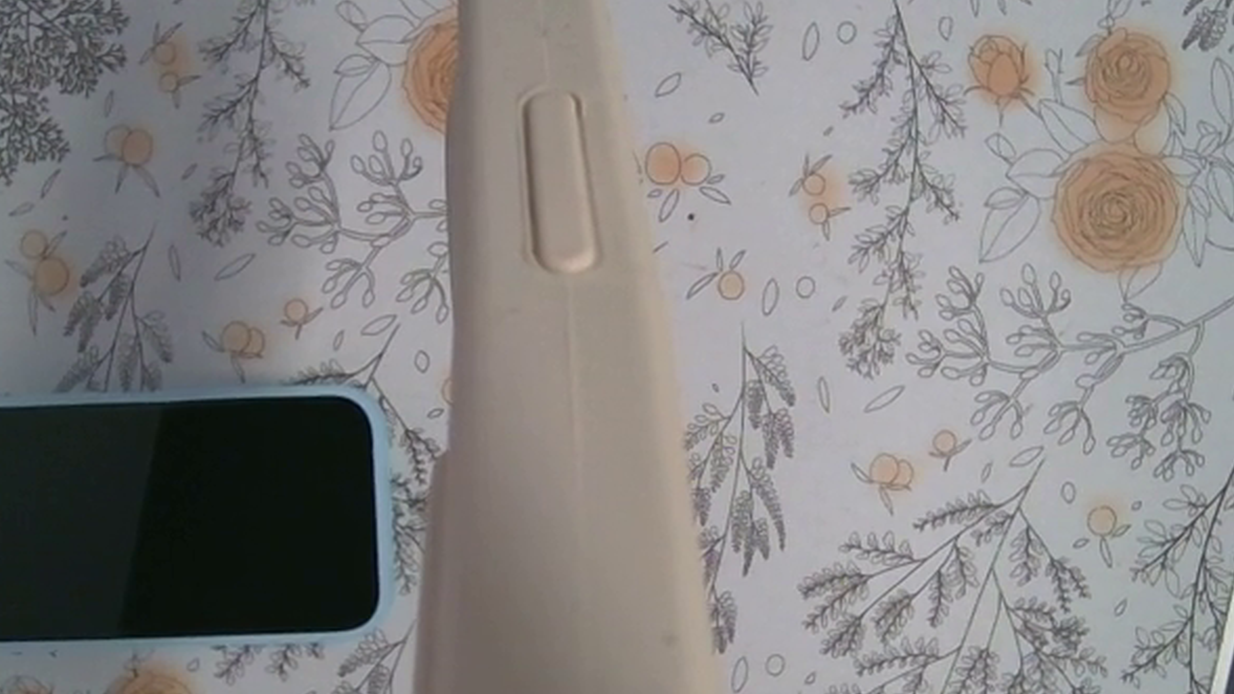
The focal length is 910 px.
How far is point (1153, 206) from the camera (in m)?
0.277
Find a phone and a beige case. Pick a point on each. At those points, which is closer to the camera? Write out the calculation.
Phone: pixel (126, 516), depth ≈ 26.8 cm
Beige case: pixel (608, 625), depth ≈ 4.4 cm
Comparison: 4.4 < 26.8
Answer: beige case
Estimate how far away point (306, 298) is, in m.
0.278
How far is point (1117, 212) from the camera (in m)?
0.277
